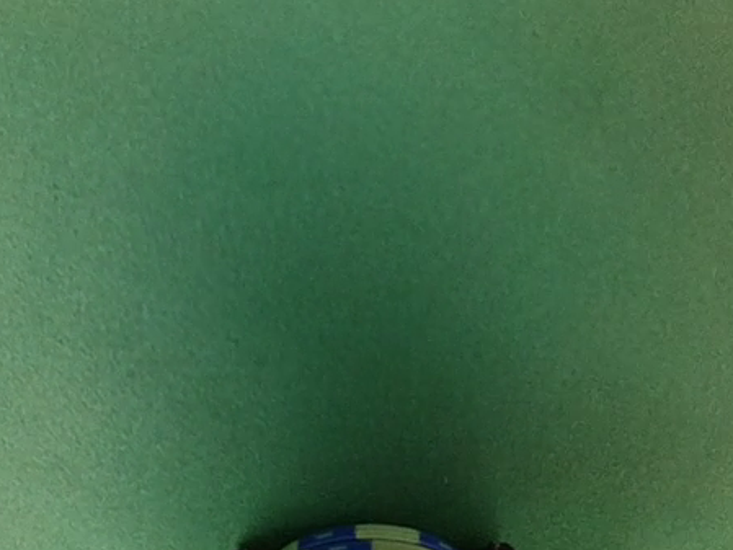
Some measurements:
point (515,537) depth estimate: 0.091 meters.
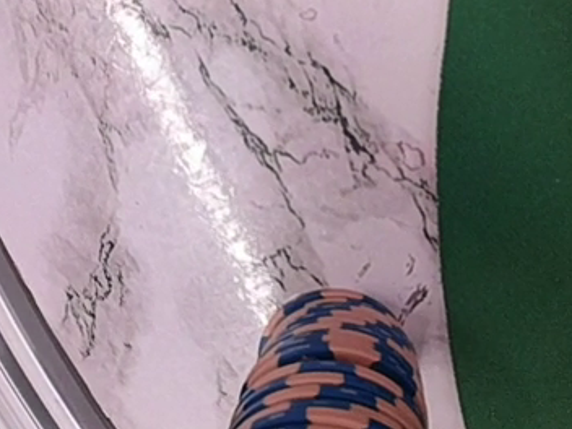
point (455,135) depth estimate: 0.123 meters.
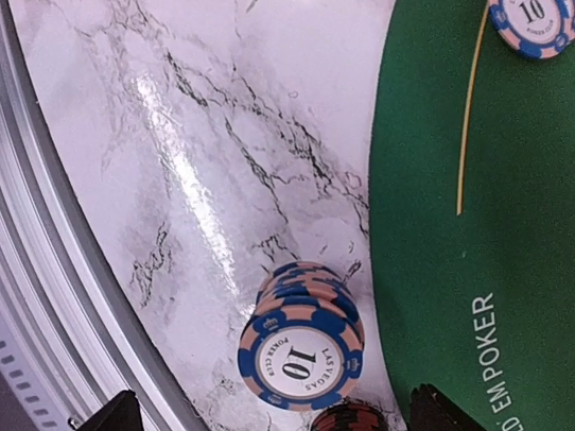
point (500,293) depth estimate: 0.140 meters.
